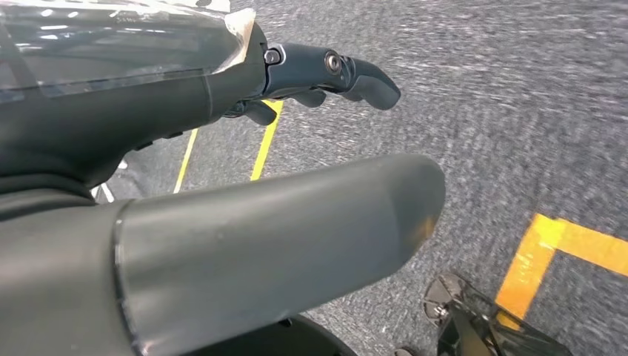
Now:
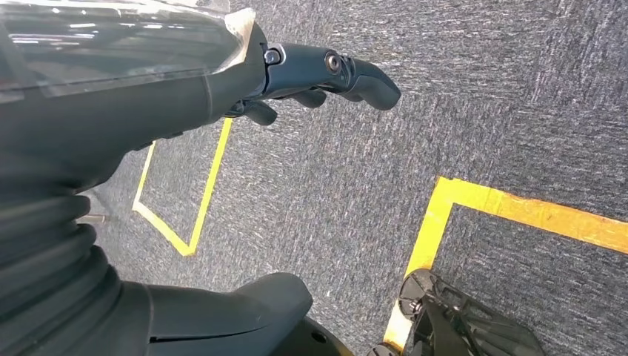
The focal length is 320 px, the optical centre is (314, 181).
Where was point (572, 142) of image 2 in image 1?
out of view
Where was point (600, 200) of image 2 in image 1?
out of view
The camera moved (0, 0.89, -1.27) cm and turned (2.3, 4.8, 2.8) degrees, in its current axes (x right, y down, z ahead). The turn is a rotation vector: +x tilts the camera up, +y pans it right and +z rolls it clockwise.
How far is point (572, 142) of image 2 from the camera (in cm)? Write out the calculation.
In image 1: out of view, so can't triangulate
Estimated depth ≈ 38.3 cm
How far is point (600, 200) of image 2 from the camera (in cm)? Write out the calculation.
In image 1: out of view, so can't triangulate
Estimated depth ≈ 36.1 cm
